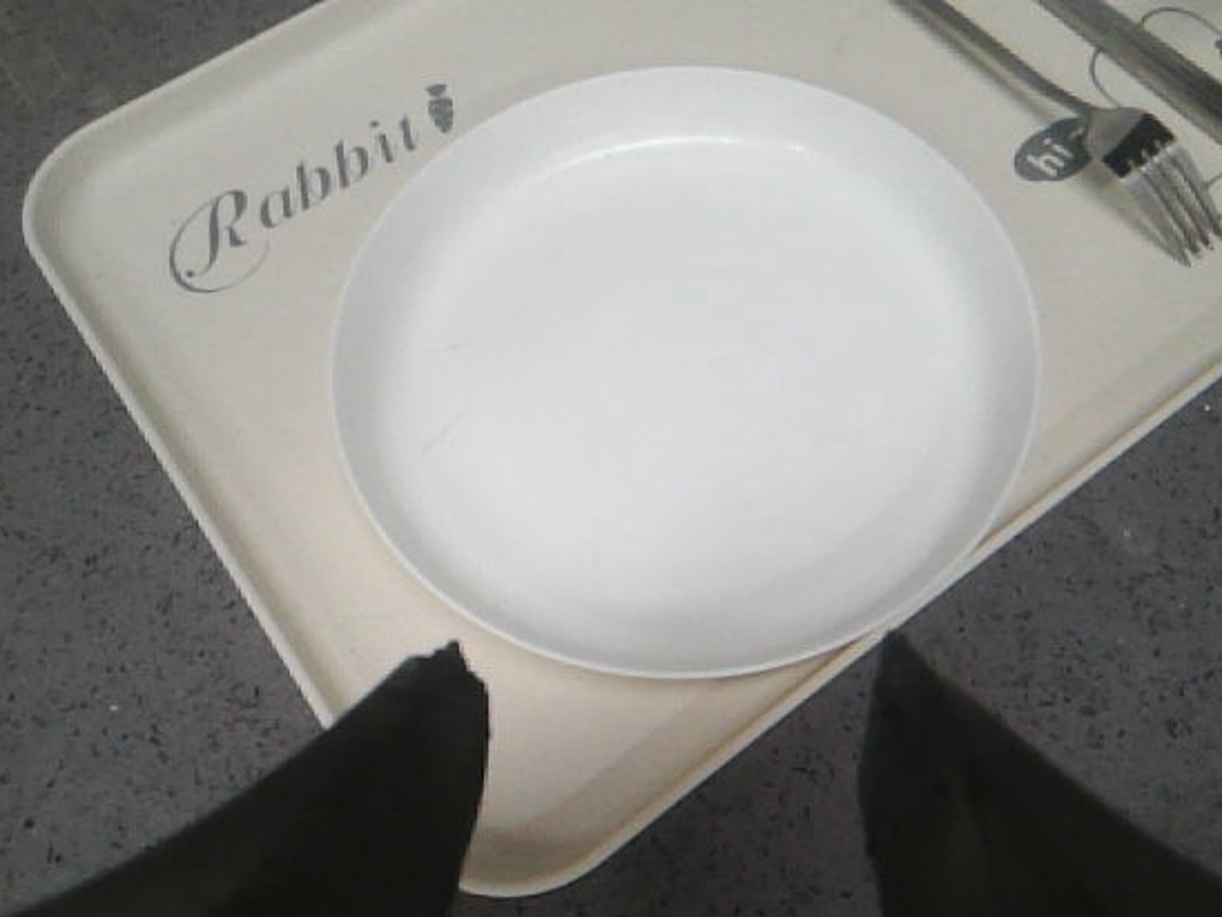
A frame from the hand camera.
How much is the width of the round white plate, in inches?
7.2 in

